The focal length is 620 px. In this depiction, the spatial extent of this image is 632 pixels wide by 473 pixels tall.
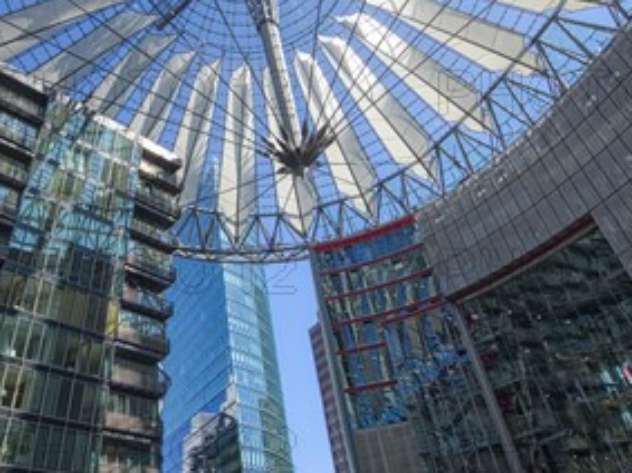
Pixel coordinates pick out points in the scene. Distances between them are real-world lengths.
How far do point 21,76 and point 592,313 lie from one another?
127ft

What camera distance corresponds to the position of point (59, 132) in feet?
133

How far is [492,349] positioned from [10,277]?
99.6ft

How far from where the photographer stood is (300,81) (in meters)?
40.5

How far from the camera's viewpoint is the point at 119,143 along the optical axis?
146 feet

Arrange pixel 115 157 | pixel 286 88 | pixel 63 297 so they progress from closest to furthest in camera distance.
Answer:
pixel 286 88 < pixel 63 297 < pixel 115 157

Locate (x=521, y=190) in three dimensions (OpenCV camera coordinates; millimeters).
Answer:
(12089, -3009, 39912)

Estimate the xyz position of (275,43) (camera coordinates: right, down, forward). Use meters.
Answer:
(-2.04, -9.72, 30.10)

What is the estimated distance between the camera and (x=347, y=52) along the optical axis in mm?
38685

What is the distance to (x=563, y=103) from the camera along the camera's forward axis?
37246mm

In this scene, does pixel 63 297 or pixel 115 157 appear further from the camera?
pixel 115 157

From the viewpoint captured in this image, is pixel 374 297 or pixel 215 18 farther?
pixel 374 297

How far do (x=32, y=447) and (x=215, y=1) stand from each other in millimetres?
27006

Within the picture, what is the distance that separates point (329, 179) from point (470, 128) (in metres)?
11.4

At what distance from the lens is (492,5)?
35.4 meters

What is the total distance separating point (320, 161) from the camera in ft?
153

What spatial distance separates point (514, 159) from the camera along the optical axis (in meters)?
40.8

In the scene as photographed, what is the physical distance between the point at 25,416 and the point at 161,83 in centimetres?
2096

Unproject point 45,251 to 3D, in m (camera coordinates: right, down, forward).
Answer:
(-16.66, 0.97, 36.20)

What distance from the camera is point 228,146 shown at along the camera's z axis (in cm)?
4487

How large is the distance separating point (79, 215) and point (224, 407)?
37289mm

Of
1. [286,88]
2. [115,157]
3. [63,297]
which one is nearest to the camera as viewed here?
[286,88]
